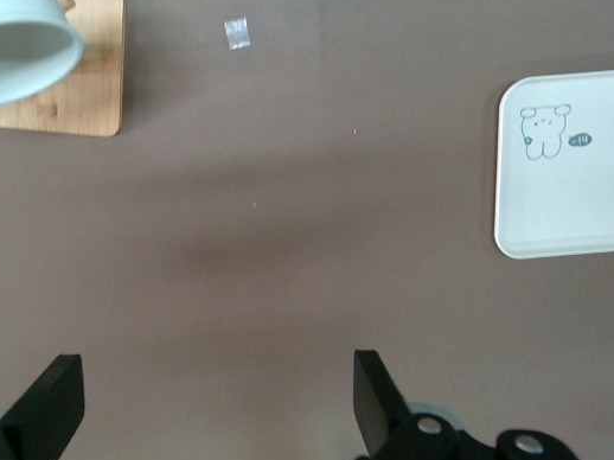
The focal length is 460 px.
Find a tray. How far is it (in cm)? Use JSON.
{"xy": [561, 147], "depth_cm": 54.5}
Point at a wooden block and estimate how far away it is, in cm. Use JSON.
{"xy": [84, 103], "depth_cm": 52.4}
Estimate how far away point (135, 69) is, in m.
0.523
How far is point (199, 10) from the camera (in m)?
0.509
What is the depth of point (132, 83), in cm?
52.6
